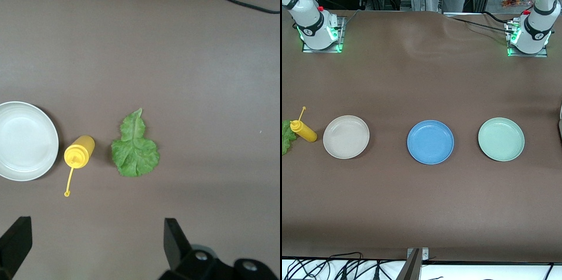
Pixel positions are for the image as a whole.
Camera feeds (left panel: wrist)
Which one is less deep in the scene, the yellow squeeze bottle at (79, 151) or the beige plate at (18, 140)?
The yellow squeeze bottle
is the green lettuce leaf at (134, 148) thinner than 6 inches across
Yep
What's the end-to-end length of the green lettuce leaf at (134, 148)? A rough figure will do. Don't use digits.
Six inches
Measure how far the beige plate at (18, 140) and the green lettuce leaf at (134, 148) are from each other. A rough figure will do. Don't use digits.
Twelve inches
